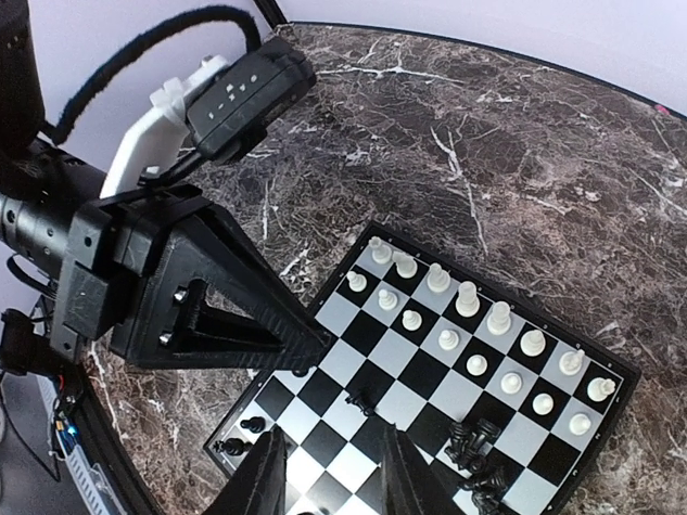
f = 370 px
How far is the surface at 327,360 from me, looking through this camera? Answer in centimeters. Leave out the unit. 31.4
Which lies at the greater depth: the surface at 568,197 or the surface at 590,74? surface at 590,74
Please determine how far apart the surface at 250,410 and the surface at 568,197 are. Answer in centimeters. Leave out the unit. 36.3
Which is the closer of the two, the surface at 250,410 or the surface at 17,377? surface at 250,410
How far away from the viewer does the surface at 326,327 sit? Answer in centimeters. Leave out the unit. 32.8
